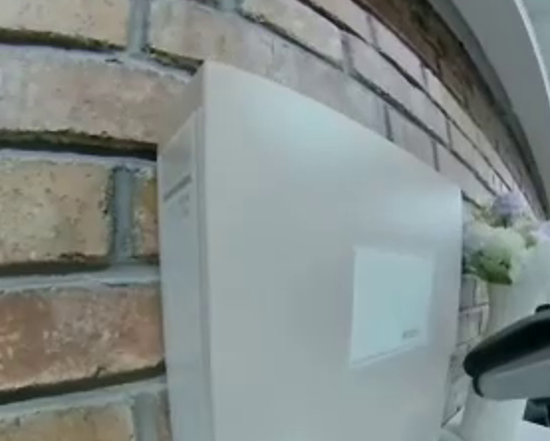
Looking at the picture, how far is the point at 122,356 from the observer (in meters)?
0.130

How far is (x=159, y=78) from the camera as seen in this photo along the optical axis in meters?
0.172

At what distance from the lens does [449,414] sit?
395 mm

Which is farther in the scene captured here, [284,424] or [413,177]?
[413,177]

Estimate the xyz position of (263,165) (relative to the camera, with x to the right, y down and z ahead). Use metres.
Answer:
(-0.004, -0.021, 0.118)

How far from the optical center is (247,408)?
0.100 metres

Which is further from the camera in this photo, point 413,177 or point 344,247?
point 413,177

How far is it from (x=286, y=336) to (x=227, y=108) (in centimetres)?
9.1

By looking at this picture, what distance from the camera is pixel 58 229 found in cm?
12.5

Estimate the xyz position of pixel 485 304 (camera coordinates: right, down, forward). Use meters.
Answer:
(0.440, 0.146, 0.549)

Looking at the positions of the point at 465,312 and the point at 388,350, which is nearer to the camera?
the point at 388,350

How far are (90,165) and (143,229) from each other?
0.042m

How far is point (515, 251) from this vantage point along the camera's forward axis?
348mm

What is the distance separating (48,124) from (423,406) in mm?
278

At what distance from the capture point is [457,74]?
1.783ft

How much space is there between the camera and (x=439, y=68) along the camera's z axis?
47.8 centimetres

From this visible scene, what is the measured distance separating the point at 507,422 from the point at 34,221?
57.9 centimetres

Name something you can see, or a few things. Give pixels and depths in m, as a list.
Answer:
- box (302, 348): 0.120 m
